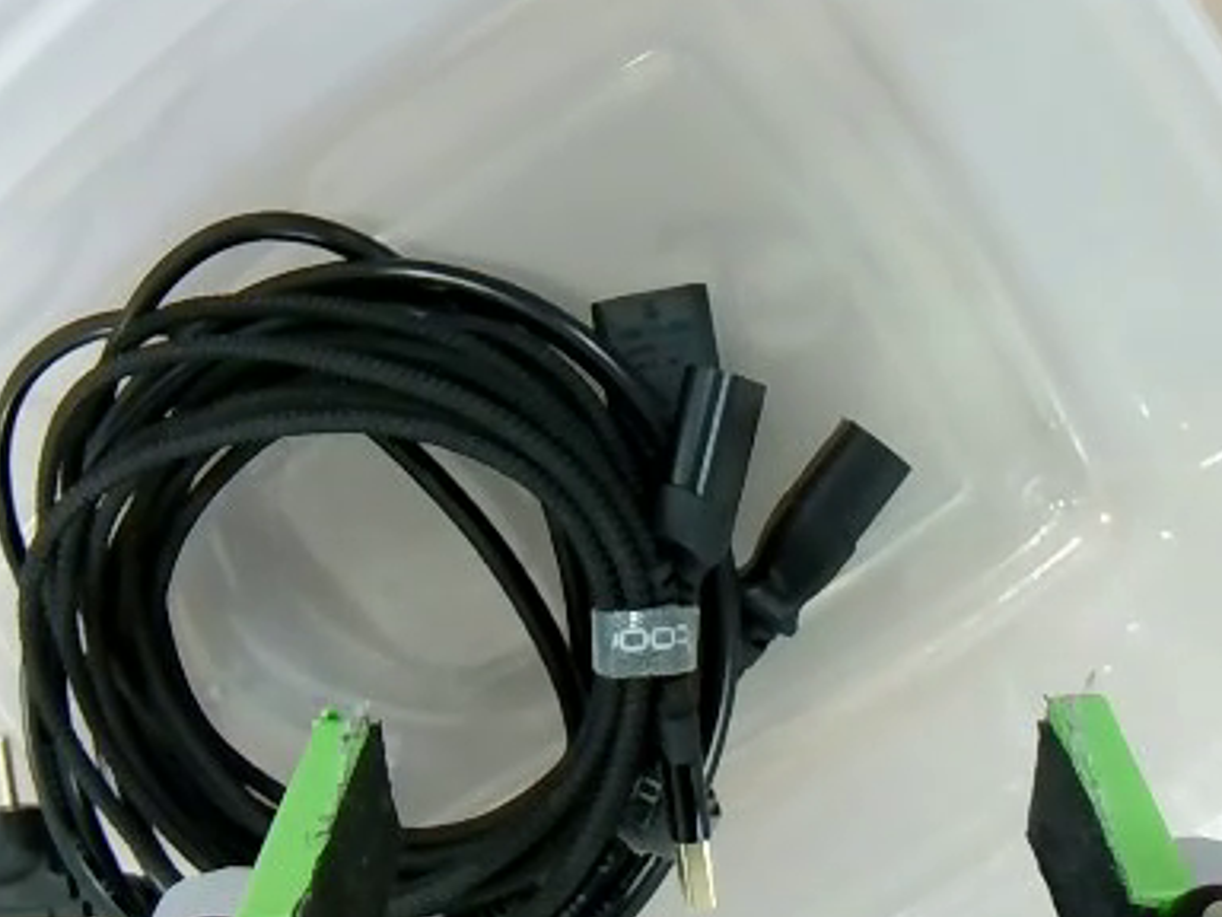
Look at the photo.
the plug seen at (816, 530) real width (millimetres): 17
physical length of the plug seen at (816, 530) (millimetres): 43
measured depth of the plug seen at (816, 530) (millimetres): 218
